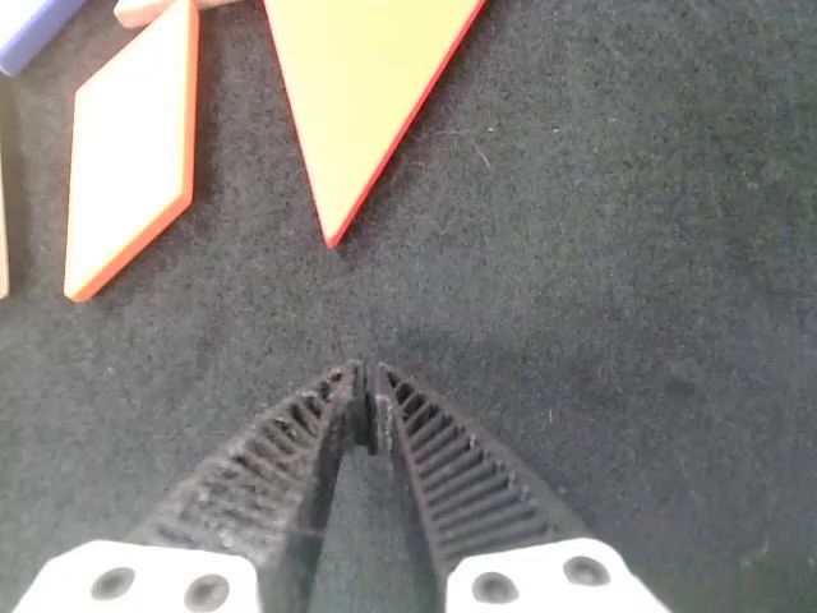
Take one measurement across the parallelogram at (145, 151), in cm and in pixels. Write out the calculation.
Real size ≈ 2.7 cm
Edges: (71, 147), (195, 154)
Size in pixels = √((195 - 71)² + (154 - 147)²) = 124 px
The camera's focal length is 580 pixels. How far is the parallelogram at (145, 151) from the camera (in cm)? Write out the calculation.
Depth = focal length · real size / size in pixels = 580 · 2.7 / 124 = 12.6 cm
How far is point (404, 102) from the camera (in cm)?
13.1
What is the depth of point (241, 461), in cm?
9.9
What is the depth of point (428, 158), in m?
0.14
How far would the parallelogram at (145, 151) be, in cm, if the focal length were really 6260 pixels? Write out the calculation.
Depth = focal length · real size / size in pixels = 6260 · 2.7 / 124 = 136.3 cm
